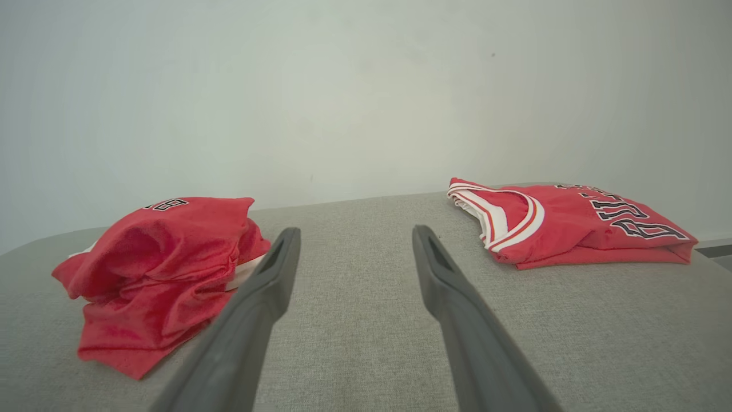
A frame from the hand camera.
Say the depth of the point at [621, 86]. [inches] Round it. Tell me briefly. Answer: Maybe 21 inches.
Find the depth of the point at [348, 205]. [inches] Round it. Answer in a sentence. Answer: It's roughly 18 inches from the lens.
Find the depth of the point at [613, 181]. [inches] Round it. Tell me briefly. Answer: Roughly 24 inches from the viewpoint.
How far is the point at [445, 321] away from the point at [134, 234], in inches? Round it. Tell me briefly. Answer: Just about 9 inches.
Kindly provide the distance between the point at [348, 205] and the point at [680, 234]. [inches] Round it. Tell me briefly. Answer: 15 inches
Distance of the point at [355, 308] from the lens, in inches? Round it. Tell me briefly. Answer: 10 inches.
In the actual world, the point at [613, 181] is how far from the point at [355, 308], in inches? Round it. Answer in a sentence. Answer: It's about 27 inches.
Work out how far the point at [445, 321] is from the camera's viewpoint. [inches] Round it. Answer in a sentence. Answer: The depth is 3 inches.
